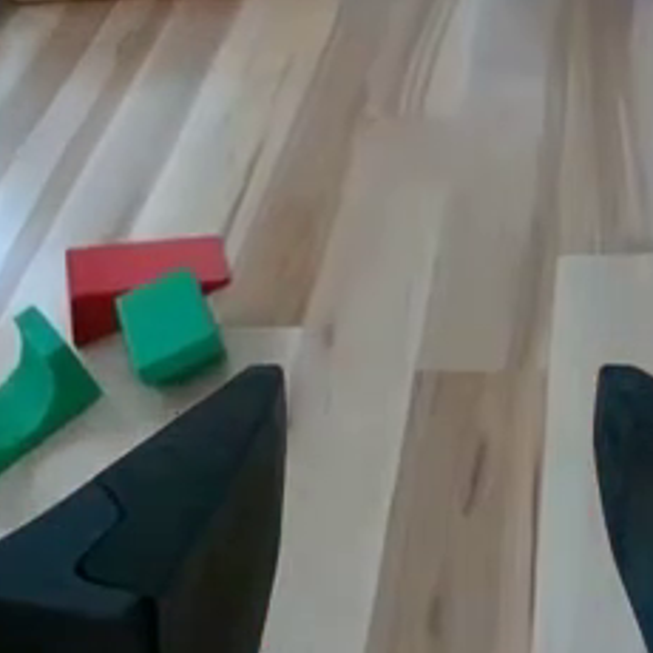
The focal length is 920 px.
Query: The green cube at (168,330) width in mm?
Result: about 30 millimeters
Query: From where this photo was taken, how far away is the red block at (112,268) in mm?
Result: about 348 millimeters
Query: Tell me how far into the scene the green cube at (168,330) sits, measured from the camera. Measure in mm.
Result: about 314 millimeters
